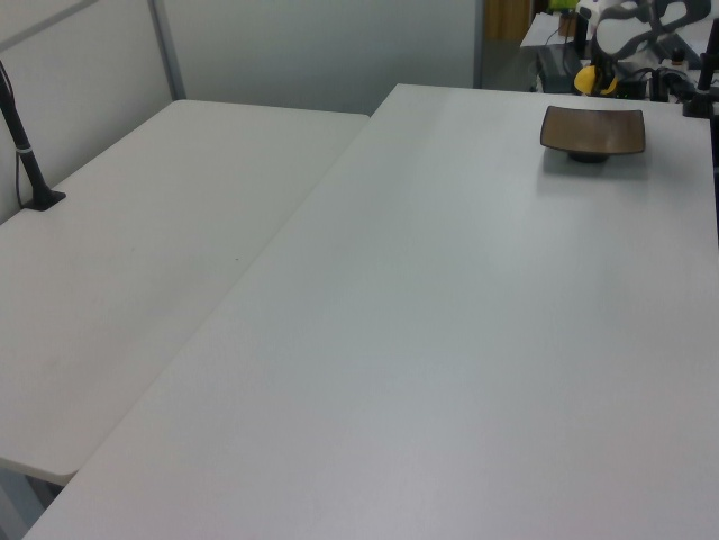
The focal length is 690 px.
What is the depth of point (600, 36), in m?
1.313
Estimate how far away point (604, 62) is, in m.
1.500
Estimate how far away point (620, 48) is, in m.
1.292
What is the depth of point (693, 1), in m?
1.129
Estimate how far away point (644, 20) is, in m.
1.220
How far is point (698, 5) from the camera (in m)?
1.127
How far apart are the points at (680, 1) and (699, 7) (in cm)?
3.4
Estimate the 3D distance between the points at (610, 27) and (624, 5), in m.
0.055
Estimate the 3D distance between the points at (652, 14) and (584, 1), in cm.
28.7
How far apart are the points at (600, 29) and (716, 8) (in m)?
0.226
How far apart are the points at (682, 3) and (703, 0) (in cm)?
3.6
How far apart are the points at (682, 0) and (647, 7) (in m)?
0.071
